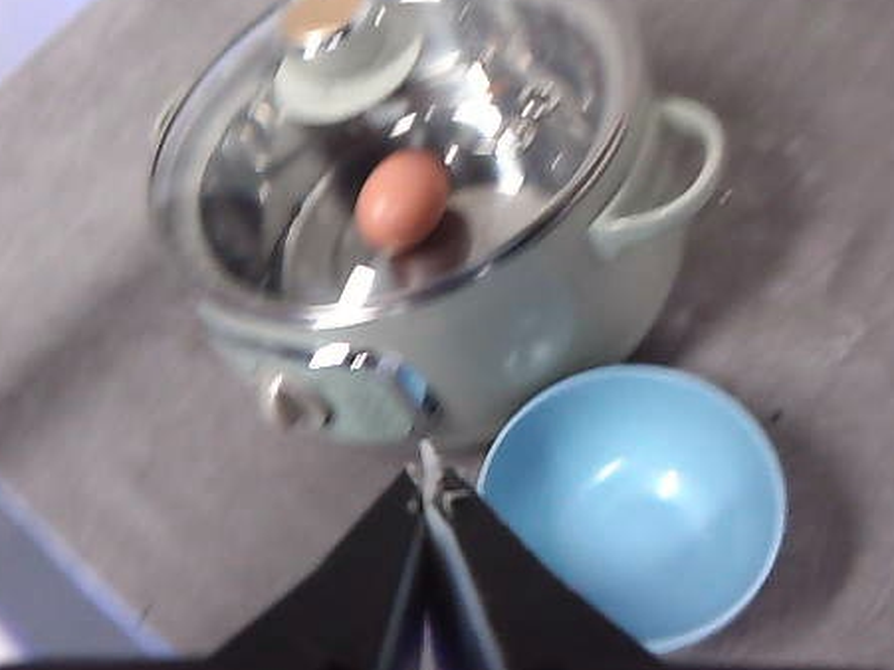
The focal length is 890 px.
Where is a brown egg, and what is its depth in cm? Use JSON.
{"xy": [403, 195], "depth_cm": 45.0}
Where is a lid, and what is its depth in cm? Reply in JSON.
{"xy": [468, 52], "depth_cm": 46.7}
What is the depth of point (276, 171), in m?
0.491
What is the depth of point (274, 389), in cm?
38.9
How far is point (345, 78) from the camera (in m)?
0.378
